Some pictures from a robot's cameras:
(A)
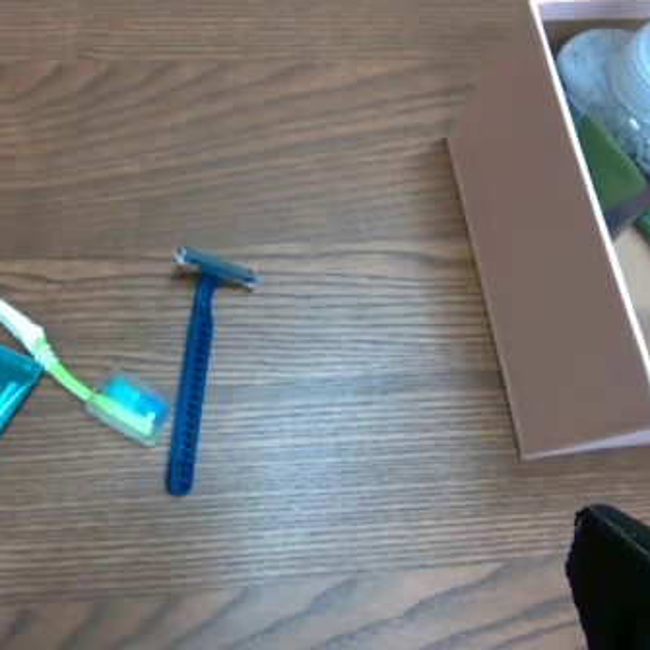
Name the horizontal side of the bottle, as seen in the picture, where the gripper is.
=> left
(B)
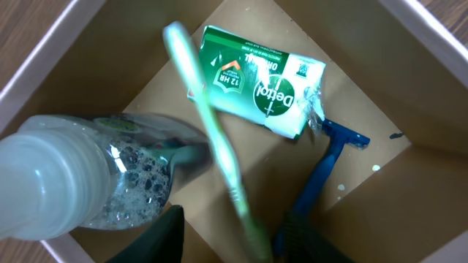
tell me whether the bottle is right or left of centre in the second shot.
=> left
